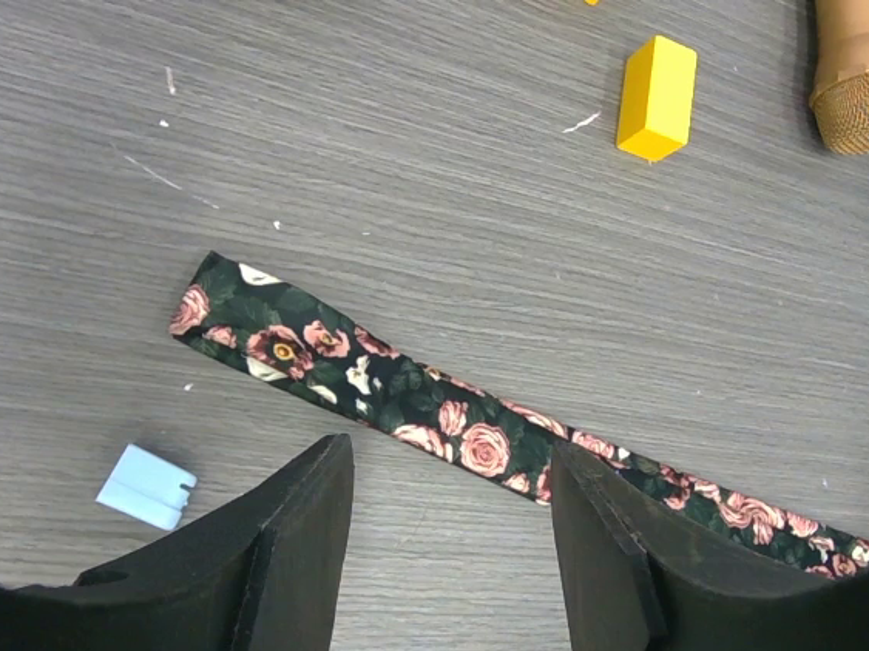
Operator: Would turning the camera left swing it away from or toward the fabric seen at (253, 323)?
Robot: toward
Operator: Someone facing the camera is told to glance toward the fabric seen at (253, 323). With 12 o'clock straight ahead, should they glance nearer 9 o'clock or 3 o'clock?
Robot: 3 o'clock
